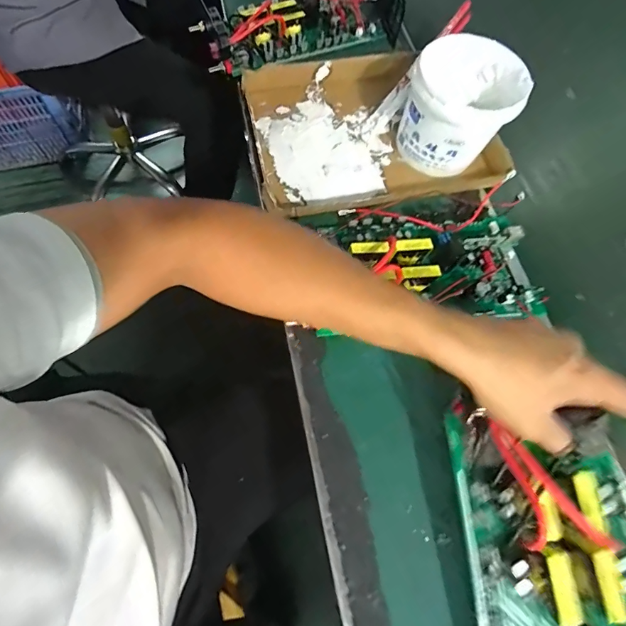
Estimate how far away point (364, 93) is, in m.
0.52
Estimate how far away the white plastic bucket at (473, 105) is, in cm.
49.1
